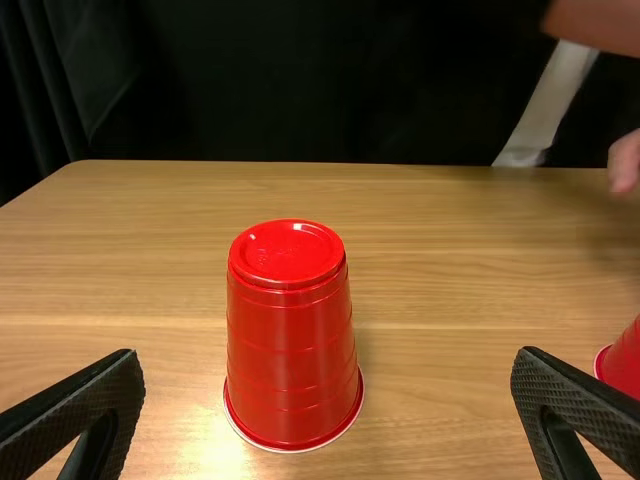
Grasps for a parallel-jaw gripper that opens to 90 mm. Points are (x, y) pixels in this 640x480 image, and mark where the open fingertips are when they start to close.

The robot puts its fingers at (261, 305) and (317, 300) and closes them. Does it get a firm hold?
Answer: No

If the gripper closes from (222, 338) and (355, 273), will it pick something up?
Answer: Yes

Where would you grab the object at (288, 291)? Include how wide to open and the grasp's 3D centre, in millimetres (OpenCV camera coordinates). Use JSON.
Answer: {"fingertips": [[208, 308], [368, 299]], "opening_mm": 86, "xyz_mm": [-18, 35, 211]}

